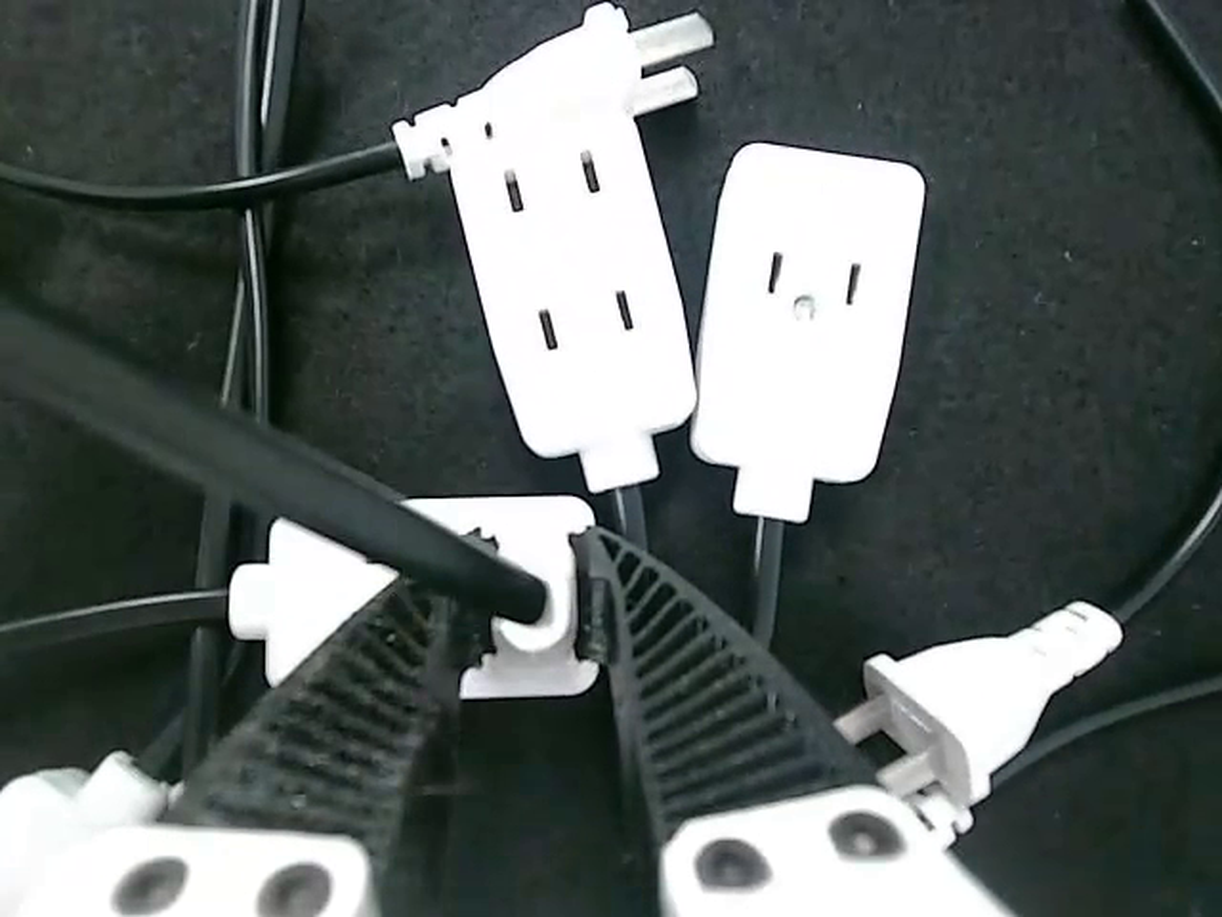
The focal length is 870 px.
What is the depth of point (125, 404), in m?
0.07
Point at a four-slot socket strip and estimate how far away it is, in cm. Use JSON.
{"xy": [573, 304], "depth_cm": 12.9}
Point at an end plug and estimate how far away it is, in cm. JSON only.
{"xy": [592, 75], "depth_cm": 13.0}
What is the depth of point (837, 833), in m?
0.08
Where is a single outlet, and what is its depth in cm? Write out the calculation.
Pixel: (810, 318)
Endpoints: (775, 520), (828, 152)
Size in the image = √((828 - 775)² + (520 - 152)²) = 372 px
True size ≈ 5.6 cm
Depth = focal length · true size / size in the image = 870 · 5.6 / 372 = 13.1 cm
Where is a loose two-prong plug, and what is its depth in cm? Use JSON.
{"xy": [974, 698], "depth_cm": 12.9}
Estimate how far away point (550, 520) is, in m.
0.13
